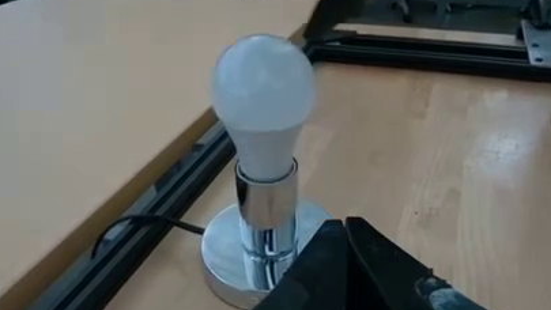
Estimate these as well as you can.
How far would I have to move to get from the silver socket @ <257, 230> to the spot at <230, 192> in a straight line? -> 115 millimeters.
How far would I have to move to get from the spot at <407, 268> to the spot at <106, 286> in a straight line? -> 270 millimeters.
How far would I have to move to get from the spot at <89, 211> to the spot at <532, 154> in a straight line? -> 404 millimeters.
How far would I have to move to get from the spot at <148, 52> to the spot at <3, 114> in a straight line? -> 230 millimeters.
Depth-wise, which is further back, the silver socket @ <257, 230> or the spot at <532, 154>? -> The spot at <532, 154>.
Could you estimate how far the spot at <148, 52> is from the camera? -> 698 millimeters.
